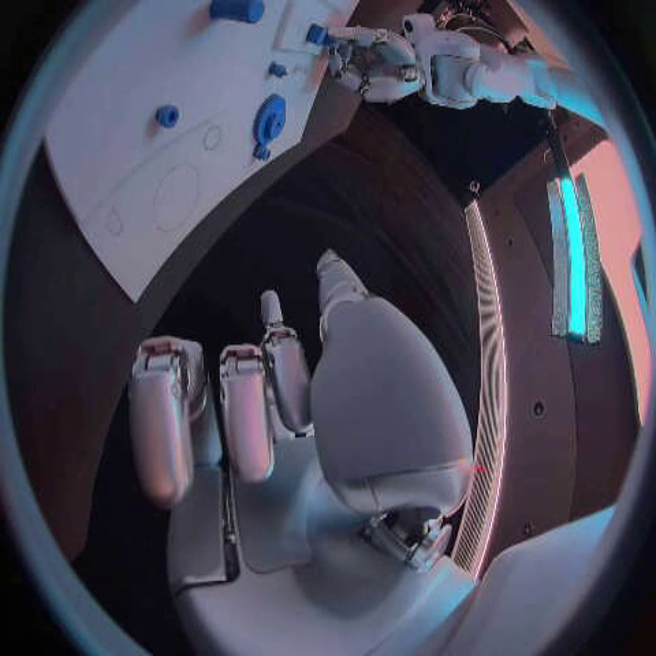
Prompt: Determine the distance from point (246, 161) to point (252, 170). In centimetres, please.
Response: 2.9cm

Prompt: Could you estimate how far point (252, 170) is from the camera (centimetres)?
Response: 24.9cm

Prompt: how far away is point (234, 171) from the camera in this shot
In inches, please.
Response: 8.2in

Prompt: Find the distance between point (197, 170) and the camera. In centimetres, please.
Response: 14.5cm

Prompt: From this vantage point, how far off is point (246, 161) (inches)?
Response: 8.7in

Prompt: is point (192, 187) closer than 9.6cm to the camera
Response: no

